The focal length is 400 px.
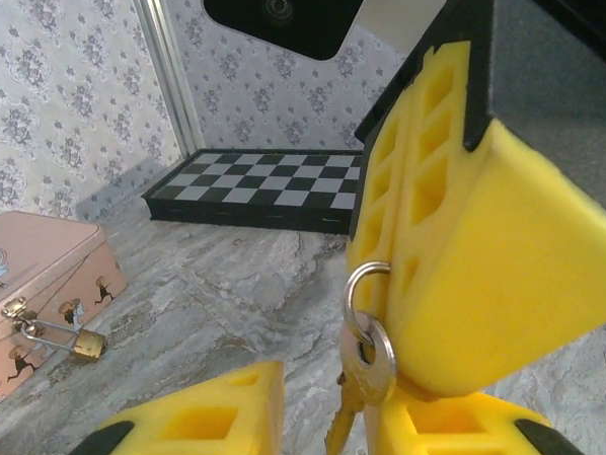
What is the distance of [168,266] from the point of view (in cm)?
52.3

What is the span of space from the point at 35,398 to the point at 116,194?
430 millimetres

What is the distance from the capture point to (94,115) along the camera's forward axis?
0.68 m

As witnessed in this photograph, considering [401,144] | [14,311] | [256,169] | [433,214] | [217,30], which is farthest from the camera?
[217,30]

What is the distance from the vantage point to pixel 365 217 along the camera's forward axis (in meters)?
0.09

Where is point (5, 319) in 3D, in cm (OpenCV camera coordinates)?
(-27.2, 8.5, 36.8)

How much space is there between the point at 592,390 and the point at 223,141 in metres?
0.76

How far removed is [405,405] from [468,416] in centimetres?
1.1

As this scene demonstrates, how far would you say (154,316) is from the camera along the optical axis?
44.8cm

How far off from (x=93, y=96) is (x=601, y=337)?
77.0cm

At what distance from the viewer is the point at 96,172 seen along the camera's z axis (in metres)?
0.69

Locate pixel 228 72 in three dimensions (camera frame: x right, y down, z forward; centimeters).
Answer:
(-14.3, -29.8, 77.1)

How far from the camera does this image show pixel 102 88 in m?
0.69

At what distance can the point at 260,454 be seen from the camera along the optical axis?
67 mm

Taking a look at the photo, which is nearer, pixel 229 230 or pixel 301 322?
pixel 301 322

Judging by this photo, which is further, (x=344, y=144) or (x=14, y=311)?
(x=344, y=144)

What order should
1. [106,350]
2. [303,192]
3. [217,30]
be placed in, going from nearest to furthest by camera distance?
[106,350] → [303,192] → [217,30]

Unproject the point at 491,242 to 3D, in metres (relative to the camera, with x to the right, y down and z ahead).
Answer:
(0.026, 0.002, 0.054)

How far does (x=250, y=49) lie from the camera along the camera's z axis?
2.390 ft

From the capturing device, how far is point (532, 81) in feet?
0.19

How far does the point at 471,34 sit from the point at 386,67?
64.3 centimetres

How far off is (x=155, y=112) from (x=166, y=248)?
37.2 centimetres

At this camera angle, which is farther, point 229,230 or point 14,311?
point 229,230
